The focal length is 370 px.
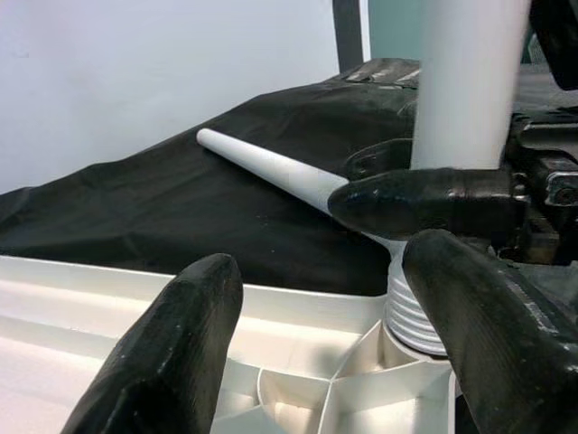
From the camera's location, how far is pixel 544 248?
0.131 metres

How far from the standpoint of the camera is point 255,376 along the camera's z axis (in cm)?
19.3

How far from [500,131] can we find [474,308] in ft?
0.291

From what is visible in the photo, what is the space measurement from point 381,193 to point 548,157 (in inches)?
2.37

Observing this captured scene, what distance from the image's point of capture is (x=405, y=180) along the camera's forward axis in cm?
13.9

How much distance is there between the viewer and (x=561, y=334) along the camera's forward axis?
5.7cm

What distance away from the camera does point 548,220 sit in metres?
0.129

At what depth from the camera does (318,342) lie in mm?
223

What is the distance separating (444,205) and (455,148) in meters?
0.022

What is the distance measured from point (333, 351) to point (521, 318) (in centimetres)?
16.6

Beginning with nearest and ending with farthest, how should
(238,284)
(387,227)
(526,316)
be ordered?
(526,316) < (238,284) < (387,227)

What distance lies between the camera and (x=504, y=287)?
0.220 feet

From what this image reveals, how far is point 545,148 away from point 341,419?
0.150 m

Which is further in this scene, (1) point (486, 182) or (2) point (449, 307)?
(1) point (486, 182)

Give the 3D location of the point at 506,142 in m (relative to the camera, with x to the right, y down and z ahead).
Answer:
(0.082, -0.029, 0.140)

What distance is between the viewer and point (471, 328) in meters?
0.071

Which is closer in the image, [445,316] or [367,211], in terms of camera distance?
[445,316]

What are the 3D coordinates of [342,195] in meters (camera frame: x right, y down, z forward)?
(0.021, -0.009, 0.149)

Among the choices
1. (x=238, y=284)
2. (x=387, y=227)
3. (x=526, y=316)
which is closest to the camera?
(x=526, y=316)

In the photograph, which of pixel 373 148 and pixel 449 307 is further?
pixel 373 148

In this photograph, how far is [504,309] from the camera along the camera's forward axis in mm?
64

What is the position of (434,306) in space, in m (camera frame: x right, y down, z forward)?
(0.034, 0.021, 0.086)
